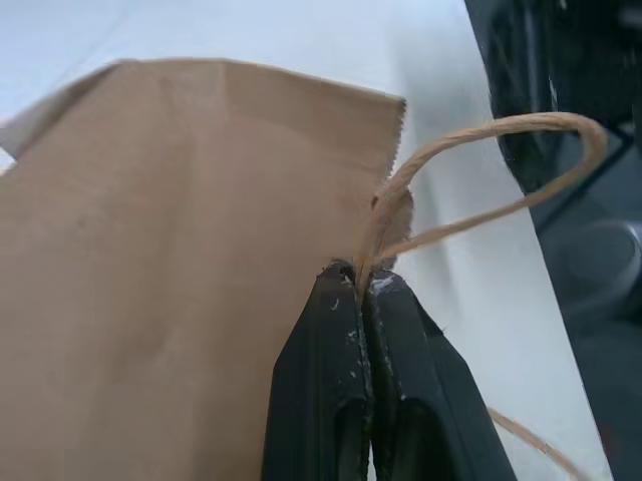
Depth estimate for the surface at 386,291, please. (Unit: cm) Roughly is fine.
=> 8 centimetres.
Please compute the straight-line distance between the surface at 451,304 and the surface at 96,54. (Unit: cm) Roughly is fine.
=> 39 centimetres.
Between the surface at 582,438 and the surface at 451,304, which is further from where the shot was taken?
=> The surface at 451,304.
Determine whether the surface at 373,296 is positioned farther from the camera than the surface at 96,54.
=> No.
Work out how far the surface at 435,332 is from the camera's viewpoint. (Unit: cm) Roughly is fine.
=> 7 centimetres.
